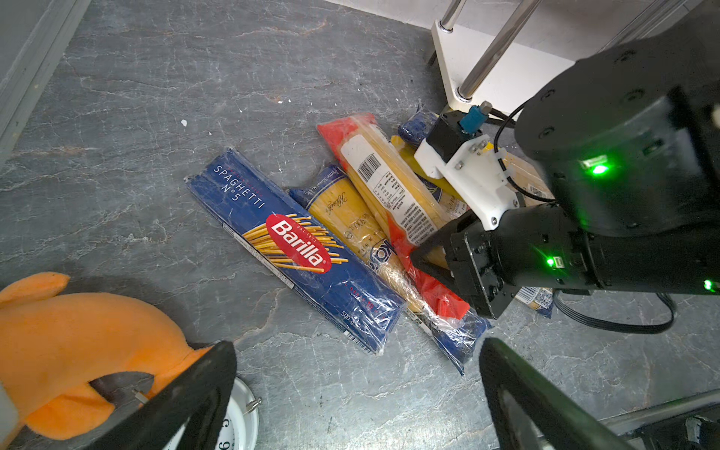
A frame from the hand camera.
What's the range from the camera to the surface at (158, 338) (cm)?
Answer:
21.0 cm from the camera.
What's the range from the camera to the surface at (260, 436) (cm)?
Answer:
23.3 cm from the camera.
What's the range from the camera to the surface at (643, 18) (cm)?
Answer:
62.5 cm from the camera.
What's the range from the camera to the surface at (88, 198) (cm)?
Answer:
26.7 cm from the camera.
What's the range from the camera to the surface at (420, 306) (cm)?
Answer:
29.0 cm from the camera.
